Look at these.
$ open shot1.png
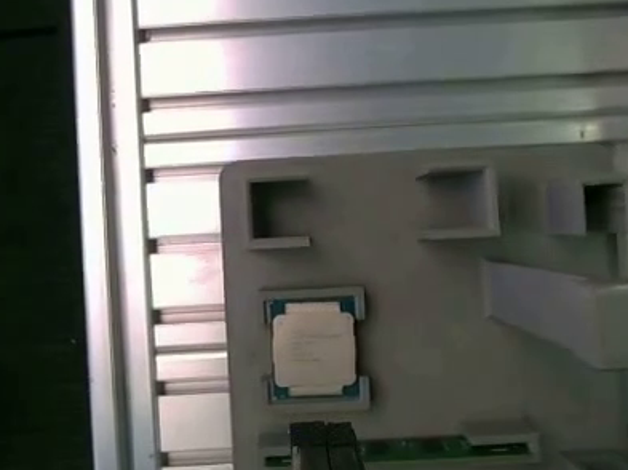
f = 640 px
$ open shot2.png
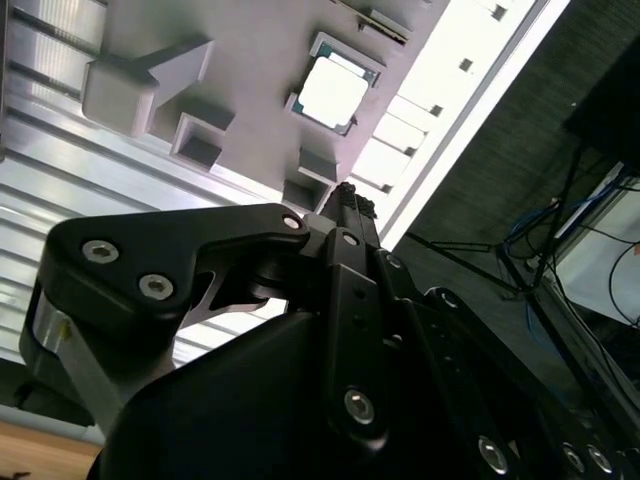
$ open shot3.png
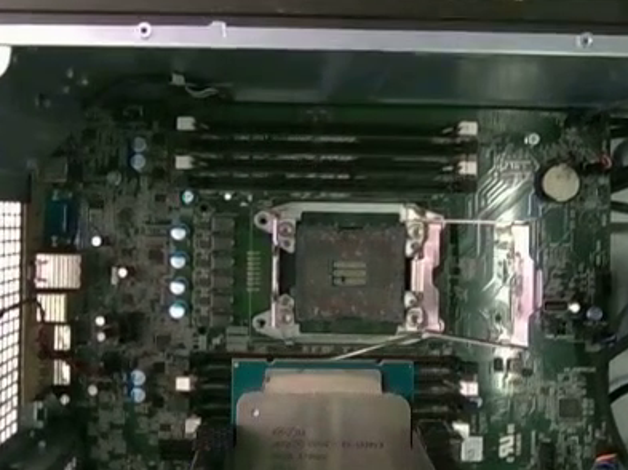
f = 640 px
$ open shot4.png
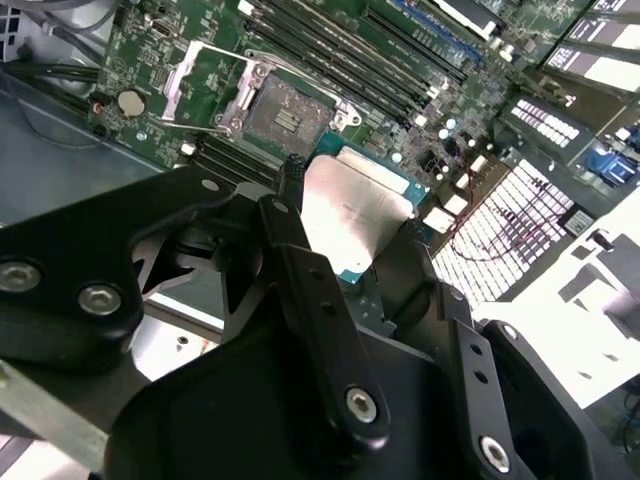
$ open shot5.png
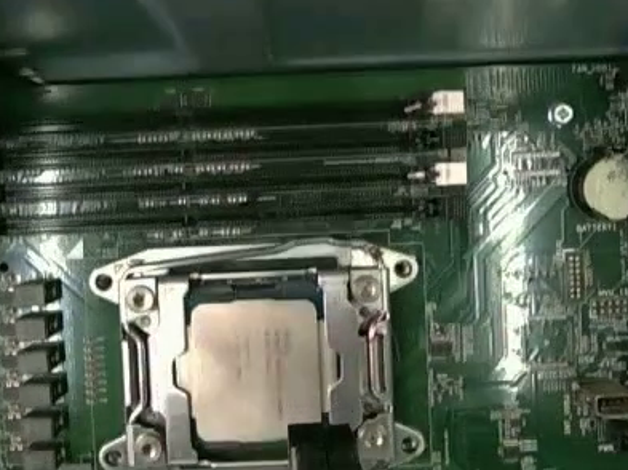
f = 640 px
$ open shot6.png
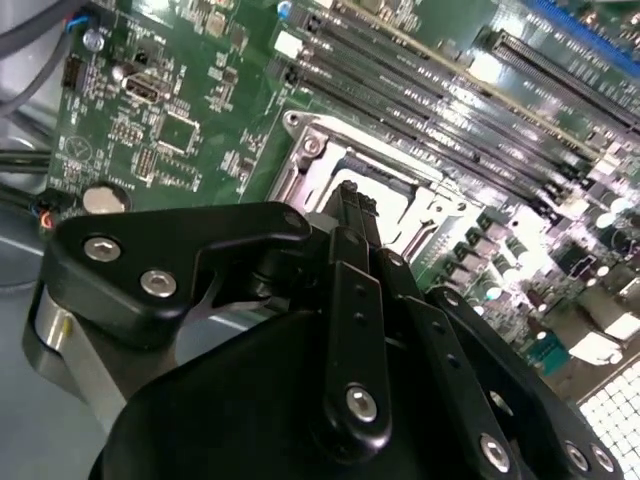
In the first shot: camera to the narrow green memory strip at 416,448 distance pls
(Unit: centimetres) I'd estimate 34.4 cm.
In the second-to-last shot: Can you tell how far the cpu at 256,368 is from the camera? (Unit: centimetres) 19.4 cm or so.
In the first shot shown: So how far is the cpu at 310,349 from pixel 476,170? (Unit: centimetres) I get 12.5 cm.
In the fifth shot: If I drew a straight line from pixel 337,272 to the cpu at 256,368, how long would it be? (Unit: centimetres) About 3.8 cm apart.
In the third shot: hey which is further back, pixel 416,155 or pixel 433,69 Pixel 416,155 is further away.
